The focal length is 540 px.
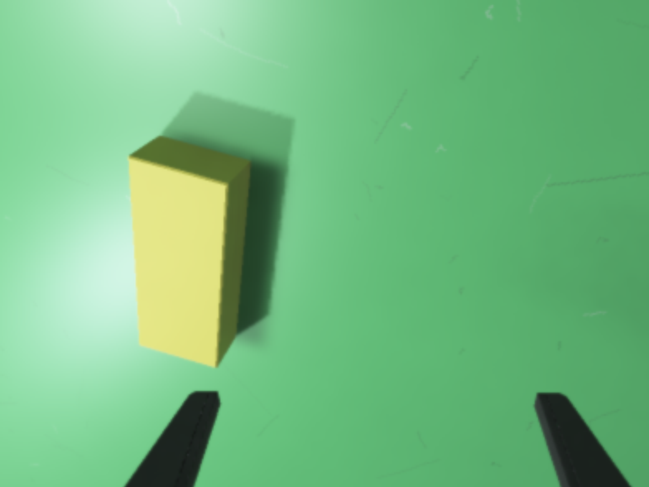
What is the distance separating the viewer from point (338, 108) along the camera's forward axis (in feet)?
0.688

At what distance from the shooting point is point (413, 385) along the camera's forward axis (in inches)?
10.62

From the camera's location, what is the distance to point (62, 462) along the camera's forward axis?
0.389 meters

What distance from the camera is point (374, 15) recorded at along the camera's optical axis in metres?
0.191

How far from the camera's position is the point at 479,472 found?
11.43 inches

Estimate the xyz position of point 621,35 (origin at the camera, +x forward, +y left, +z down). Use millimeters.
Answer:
(174, -96, -67)

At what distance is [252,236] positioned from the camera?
24.9 centimetres

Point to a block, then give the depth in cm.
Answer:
(187, 247), 22.9 cm

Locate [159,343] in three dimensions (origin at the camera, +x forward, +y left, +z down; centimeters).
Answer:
(26.2, 7.9, 4.9)

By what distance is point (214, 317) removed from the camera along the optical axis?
0.803ft

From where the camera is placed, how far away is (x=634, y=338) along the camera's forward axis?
0.737 feet
